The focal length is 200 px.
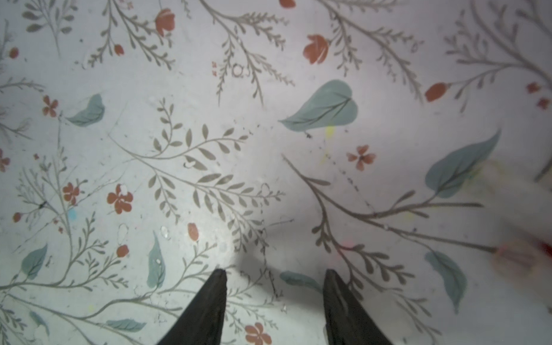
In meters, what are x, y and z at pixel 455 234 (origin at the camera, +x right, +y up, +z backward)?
(0.077, -0.025, -0.087)

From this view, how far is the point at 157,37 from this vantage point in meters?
0.100

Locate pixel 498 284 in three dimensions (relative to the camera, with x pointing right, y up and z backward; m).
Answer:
(0.094, -0.044, -0.086)

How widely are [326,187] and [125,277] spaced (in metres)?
0.129

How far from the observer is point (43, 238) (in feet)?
0.424

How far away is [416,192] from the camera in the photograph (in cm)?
8.7

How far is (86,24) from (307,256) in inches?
6.55

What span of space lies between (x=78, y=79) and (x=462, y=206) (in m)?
0.204

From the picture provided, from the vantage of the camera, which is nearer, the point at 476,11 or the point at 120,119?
the point at 476,11

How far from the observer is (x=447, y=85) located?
81 millimetres

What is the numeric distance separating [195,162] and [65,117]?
8.7 centimetres

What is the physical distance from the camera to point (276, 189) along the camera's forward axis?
0.322ft

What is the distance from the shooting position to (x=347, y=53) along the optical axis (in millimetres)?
86

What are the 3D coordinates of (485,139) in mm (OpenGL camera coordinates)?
(85, 12, -81)

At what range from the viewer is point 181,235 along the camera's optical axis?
111 mm

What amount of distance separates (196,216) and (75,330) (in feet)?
0.392

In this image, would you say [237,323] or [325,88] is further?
[237,323]

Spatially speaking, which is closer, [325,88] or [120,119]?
[325,88]

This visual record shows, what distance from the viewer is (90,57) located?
0.108m

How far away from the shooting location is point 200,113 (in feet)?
0.331

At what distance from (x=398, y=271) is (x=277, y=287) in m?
0.058
